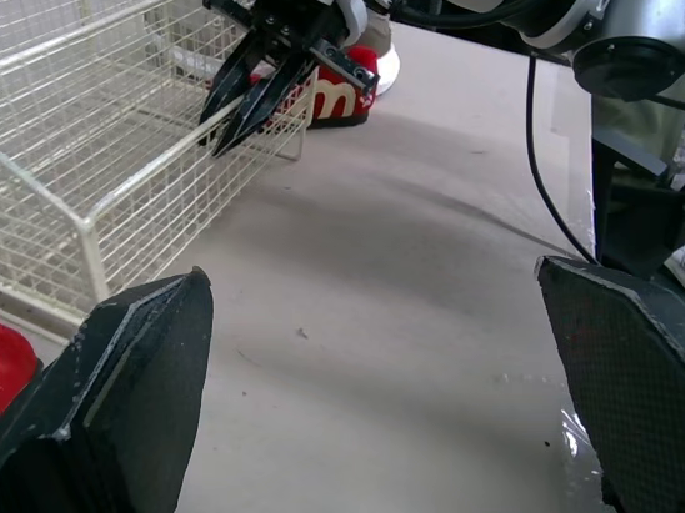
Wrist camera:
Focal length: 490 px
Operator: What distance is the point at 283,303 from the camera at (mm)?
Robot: about 307 millimeters
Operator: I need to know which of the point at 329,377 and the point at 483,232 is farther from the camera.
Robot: the point at 483,232
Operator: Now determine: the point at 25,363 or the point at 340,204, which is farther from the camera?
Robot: the point at 340,204
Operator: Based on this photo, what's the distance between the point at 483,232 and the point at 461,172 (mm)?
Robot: about 82 millimeters
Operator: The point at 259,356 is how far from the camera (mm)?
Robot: about 276 millimeters
